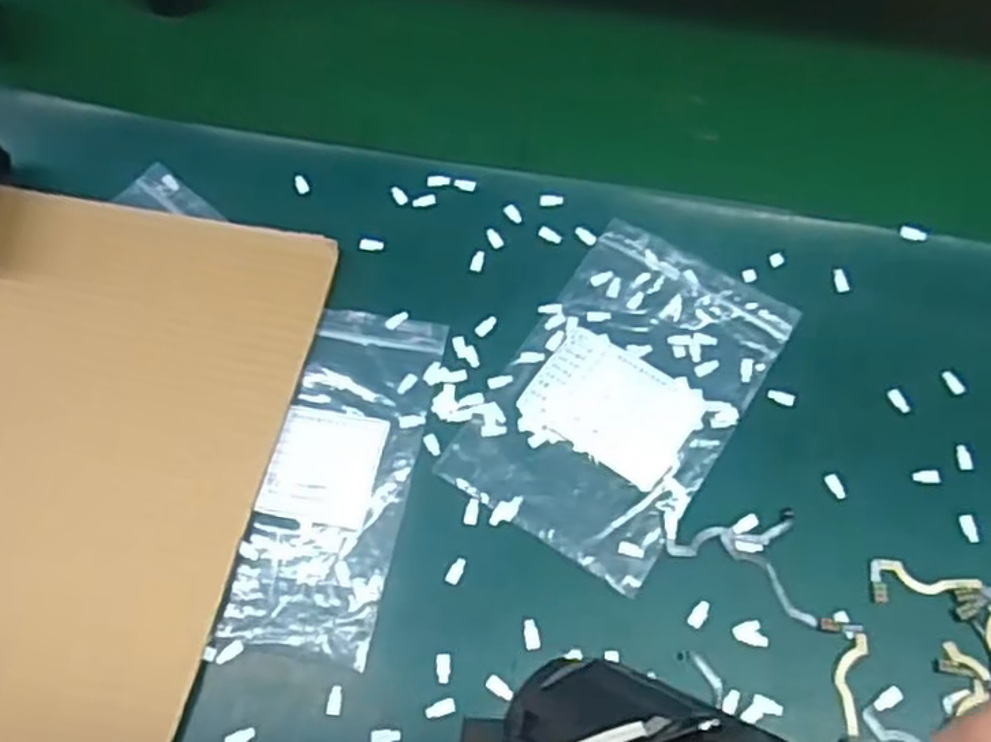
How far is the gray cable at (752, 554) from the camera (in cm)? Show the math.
Edge pixels: (665, 538), (834, 626)
Real size ≈ 7.7 cm
Size in the image = √((834 − 665)² + (626 − 538)²) = 191 px
Focal length ≈ 890 px
Depth = focal length × real size / size in the image = 890 × 7.7 / 191 = 35.9 cm
